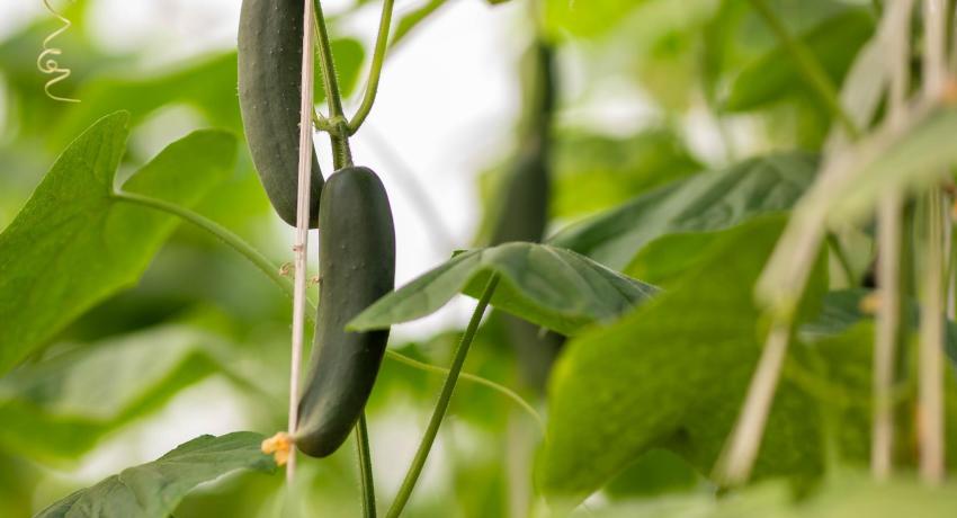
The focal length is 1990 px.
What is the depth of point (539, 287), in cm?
88.9
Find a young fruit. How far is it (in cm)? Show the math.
Pixel: (341, 302)
Edges: (325, 455), (364, 169)
Apparent span = sqrt((364 - 325)**2 + (455 - 169)**2) = 289 px
Real span ~ 13.0 cm
Distance = focal length * real span / apparent span = 1990 * 13.0 / 289 = 89.5 cm
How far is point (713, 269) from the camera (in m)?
0.835
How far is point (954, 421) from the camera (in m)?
0.827
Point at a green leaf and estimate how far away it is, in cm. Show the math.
Pixel: (519, 287)
Edges: (348, 326), (652, 287)
Apparent span = sqrt((652 - 348)**2 + (326 - 287)**2) = 306 px
Real span ~ 13.9 cm
Distance = focal length * real span / apparent span = 1990 * 13.9 / 306 = 90.4 cm
